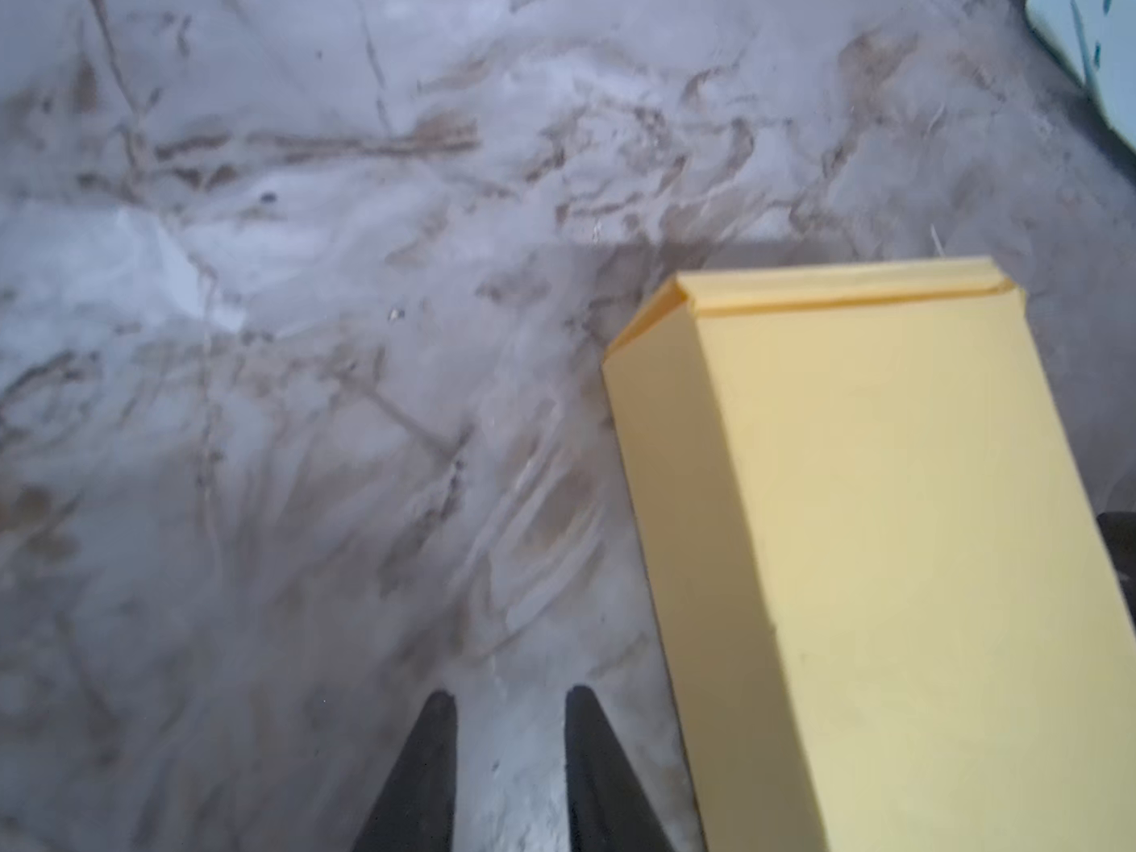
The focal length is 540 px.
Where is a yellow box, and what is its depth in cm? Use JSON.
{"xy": [915, 698], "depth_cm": 10.6}
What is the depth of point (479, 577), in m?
0.13
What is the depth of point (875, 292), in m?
0.13
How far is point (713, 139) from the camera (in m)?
0.18
